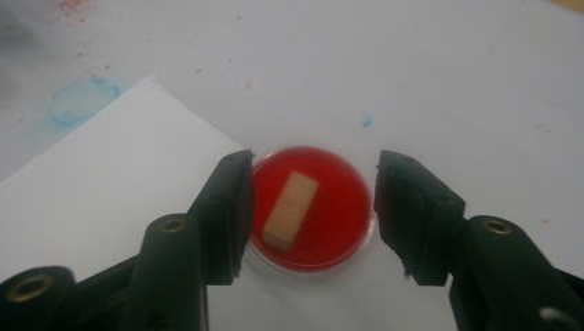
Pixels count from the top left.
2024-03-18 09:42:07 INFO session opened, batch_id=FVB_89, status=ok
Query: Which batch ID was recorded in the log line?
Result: The batch ID recorded is FVB_89.
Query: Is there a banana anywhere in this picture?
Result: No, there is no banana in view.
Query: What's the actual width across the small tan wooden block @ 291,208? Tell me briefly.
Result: The small tan wooden block @ 291,208 measures 1.6 centimeters across.
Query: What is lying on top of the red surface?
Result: A small tan block
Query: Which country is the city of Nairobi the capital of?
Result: Kenya
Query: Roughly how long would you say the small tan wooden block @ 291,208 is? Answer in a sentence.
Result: The longest visible dimension of the small tan wooden block @ 291,208 is 3.9 centimeters.
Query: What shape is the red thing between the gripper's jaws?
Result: Round, like a disc
